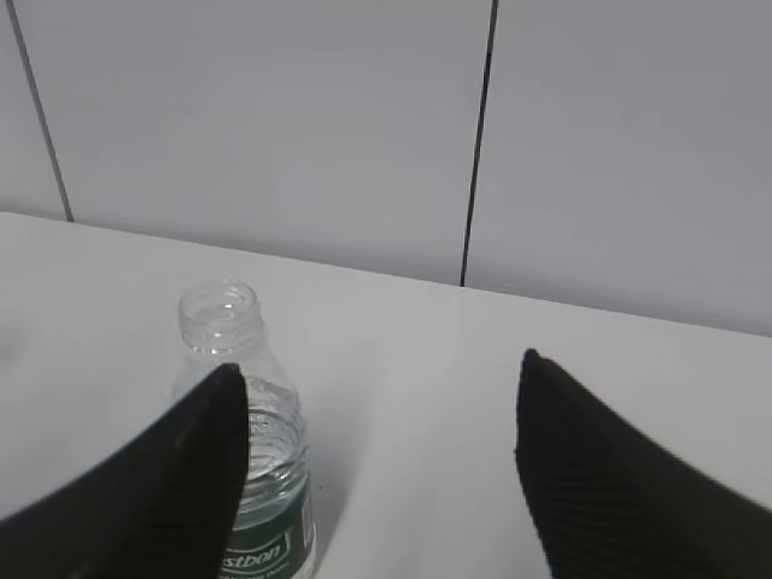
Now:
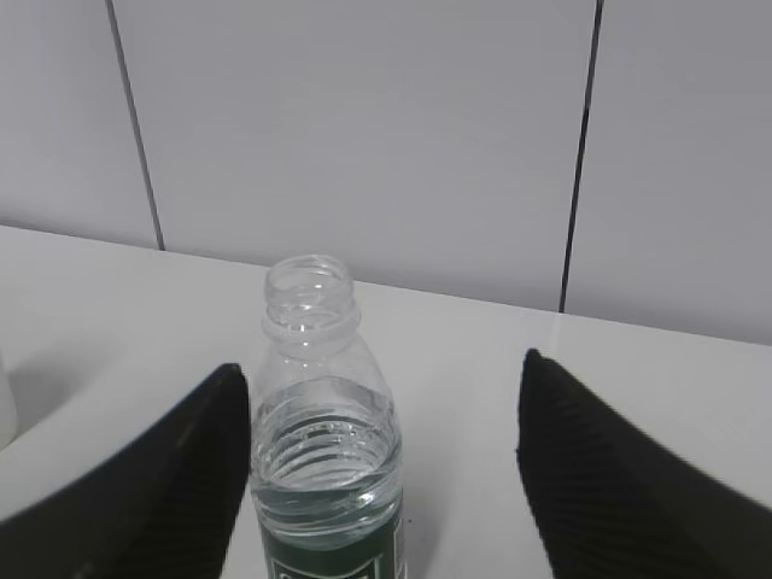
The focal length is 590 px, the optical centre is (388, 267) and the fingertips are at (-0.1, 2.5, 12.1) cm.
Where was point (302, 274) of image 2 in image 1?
[213, 296]
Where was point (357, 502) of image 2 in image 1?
[271, 486]
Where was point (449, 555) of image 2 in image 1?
[353, 514]
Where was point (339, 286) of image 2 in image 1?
[248, 311]
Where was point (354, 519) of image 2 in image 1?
[269, 501]
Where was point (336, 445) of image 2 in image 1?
[252, 435]
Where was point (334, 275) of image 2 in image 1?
[243, 298]
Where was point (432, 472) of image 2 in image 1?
[339, 440]
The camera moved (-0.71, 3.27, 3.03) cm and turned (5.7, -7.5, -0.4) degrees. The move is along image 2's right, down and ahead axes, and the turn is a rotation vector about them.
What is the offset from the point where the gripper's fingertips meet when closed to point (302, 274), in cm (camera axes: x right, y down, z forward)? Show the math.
Same point in image 1: (213, 296)
Lens distortion: small
Without the rotation = (213, 296) rotated by (-5.7, 7.5, 0.4) degrees = (293, 353)
Disparity in y = 353 − 274 = 79 px
Pixels from centre = 353 − 267 = 86 px
Depth = (focal length × move down − pixels from centre × move ahead) ÷ disparity = (590 × 3.27 − 86 × 3.03) ÷ 79 = (1929.3 − 260.58) ÷ 79 = 1668.72 ÷ 79 = 21.1 cm
Right of the camera = (x − centre x) × depth ÷ focal length = (302 − 388) × 21.1 ÷ 590 = -3.1 cm
Down from the camera = (y − centre y) × depth ÷ focal length = (274 − 267) × 21.1 ÷ 590 = 0.3 cm
From the fingertips = (right, down, depth) − fingertips = (-3.1, 0.3, 21.1) − (-0.1, 2.5, 12.1) = (-3.0, -2.2, 9.0) cm
Between the fingers? no
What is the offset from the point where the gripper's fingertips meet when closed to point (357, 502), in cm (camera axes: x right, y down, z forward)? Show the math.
Same point in image 1: (271, 486)
Lens distortion: small
Without the rotation = (271, 486) rotated by (-5.7, 7.5, 0.4) degrees = (345, 550)
Disparity in y = 550 − 502 = 48 px
Pixels from centre = 550 − 267 = 283 px
Depth = (focal length × move down − pixels from centre × move ahead) ÷ disparity = (590 × 3.27 − 283 × 3.03) ÷ 48 = (1929.3 − 857.49) ÷ 48 = 1071.81 ÷ 48 = 22.3 cm
Right of the camera = (x − centre x) × depth ÷ focal length = (357 − 388) × 22.3 ÷ 590 = -1.2 cm
Down from the camera = (y − centre y) × depth ÷ focal length = (502 − 267) × 22.3 ÷ 590 = 8.9 cm
From the fingertips = (right, down, depth) − fingertips = (-1.2, 8.9, 22.3) − (-0.1, 2.5, 12.1) = (-1.1, 6.4, 10.2) cm
Between the fingers? no
